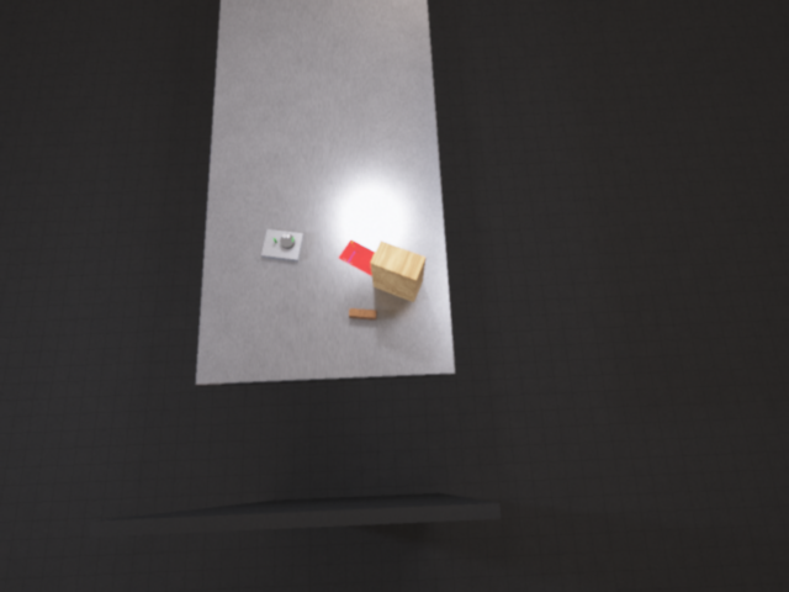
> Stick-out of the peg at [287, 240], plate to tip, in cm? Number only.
1.2
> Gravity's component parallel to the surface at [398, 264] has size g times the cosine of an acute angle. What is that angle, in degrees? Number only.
89
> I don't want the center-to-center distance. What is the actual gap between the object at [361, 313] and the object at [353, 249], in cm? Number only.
8.3
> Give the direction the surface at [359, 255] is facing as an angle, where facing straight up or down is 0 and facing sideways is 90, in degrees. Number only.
0
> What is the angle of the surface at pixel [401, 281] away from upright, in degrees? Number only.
1
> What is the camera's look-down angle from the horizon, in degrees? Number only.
72
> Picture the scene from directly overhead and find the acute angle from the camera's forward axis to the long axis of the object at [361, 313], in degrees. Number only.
84
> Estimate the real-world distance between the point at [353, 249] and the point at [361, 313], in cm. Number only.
15.6
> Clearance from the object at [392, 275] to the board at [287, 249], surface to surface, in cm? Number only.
17.4
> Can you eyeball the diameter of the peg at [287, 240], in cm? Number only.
3.2
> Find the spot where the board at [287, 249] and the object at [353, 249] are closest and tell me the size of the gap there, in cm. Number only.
8.5
